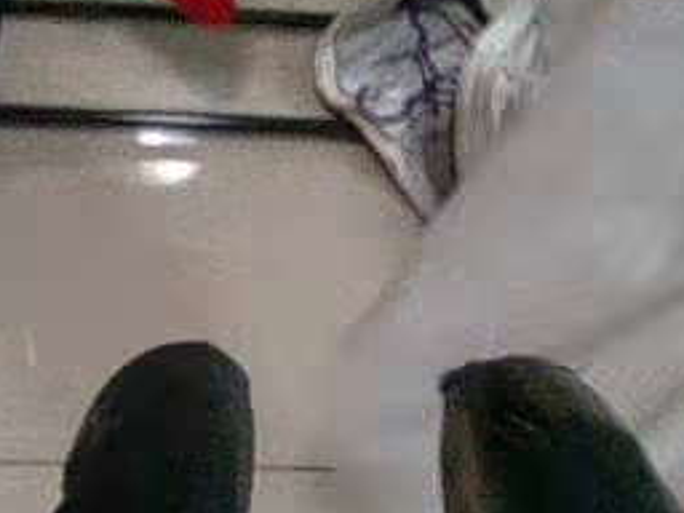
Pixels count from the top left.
distance from camera to the surface at (73, 271) = 0.804m.
distance from camera to the surface at (346, 268) = 0.833m.
distance from camera to the surface at (84, 305) = 0.791m.
